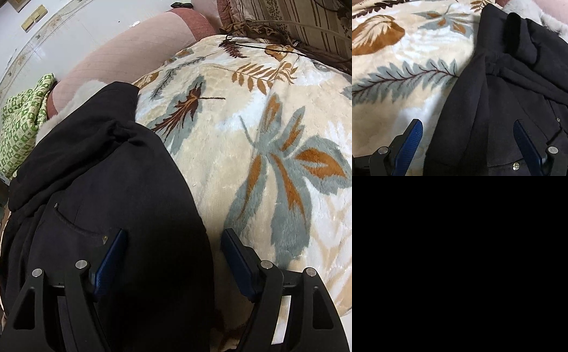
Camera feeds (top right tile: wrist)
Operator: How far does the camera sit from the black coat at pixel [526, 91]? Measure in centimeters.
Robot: 22.8 centimeters.
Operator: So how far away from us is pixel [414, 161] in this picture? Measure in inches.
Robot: 5.7 inches.
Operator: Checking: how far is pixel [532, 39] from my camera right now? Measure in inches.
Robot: 9.6 inches.
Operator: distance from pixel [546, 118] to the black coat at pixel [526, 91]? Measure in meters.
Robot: 0.061 meters.
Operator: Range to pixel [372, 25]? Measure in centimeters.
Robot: 21.5 centimeters.
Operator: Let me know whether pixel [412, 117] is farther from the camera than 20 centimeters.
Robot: No.
